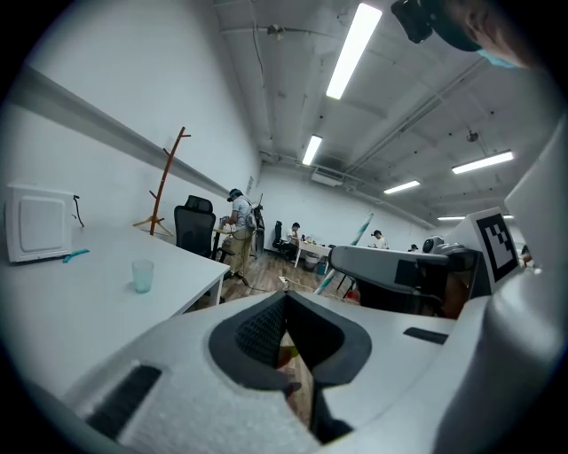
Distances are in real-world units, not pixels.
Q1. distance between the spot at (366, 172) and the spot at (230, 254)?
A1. 4.36 m

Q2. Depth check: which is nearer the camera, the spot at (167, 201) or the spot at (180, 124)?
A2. The spot at (180, 124)

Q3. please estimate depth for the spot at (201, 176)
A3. 1.64 m

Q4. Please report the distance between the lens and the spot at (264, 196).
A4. 4.49 m

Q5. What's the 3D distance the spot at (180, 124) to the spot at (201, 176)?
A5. 0.78 m

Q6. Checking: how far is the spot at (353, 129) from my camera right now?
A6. 2.22 m

